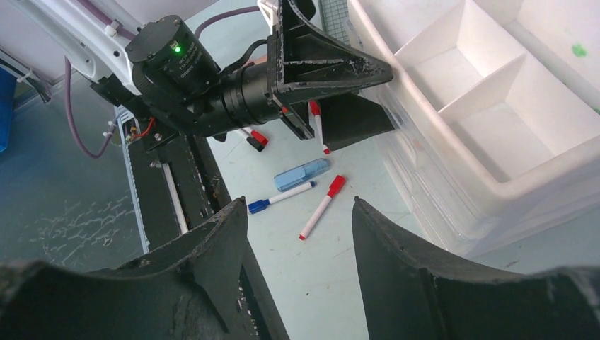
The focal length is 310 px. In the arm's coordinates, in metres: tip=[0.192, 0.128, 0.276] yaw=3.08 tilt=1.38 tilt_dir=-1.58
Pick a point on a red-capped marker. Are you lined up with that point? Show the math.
Red-capped marker: at (338, 182)
Spot straight below the gripper: (357, 280)
Gap right in the picture ≈ -0.014 m
Gap up in the picture ≈ 0.132 m
Picture right, in the arm's axes = (cos(yaw), sin(yaw)) = (cos(3.08), sin(3.08)) = (-0.998, 0.062)
Picture up, in the arm's axes = (-sin(yaw), cos(yaw)) = (-0.062, -0.998)
Move = gap right * picture right + gap up * picture up = -0.014 * (-0.998, 0.062) + 0.132 * (-0.062, -0.998) = (0.006, -0.133) m
Goal = tip + move = (0.192, 0.128) + (0.006, -0.133) = (0.198, -0.005) m
Length of the move = sqrt(0.006^2 + (-0.133)^2) = 0.133 m
Lined up (within 0.02 m)? 0.133 >= 0.02, so no
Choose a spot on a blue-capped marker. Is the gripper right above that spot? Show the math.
Blue-capped marker: at (259, 205)
Spot straight below the gripper: (357, 280)
Gap right in the picture ≈ -0.134 m
Gap up in the picture ≈ 0.110 m
Picture right, in the arm's axes = (cos(yaw), sin(yaw)) = (cos(3.08), sin(3.08)) = (-0.998, 0.062)
Picture up, in the arm's axes = (-sin(yaw), cos(yaw)) = (-0.062, -0.998)
Move = gap right * picture right + gap up * picture up = -0.134 * (-0.998, 0.062) + 0.110 * (-0.062, -0.998) = (0.127, -0.118) m
Goal = tip + move = (0.192, 0.128) + (0.127, -0.118) = (0.319, 0.010) m
Length of the move = sqrt(0.127^2 + (-0.118)^2) = 0.173 m
Lined up (within 0.02 m)? 0.173 >= 0.02, so no
